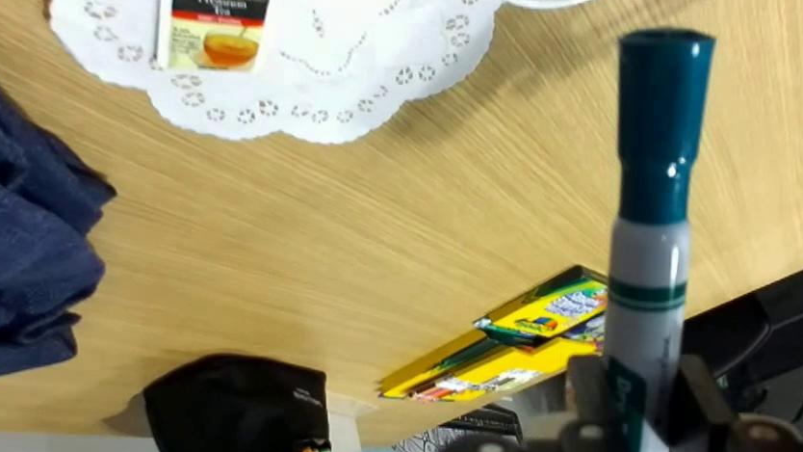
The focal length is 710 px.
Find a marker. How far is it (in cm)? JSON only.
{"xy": [664, 55], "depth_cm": 12.7}
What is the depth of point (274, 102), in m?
0.456
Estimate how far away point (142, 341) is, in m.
0.707
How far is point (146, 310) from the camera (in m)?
0.650
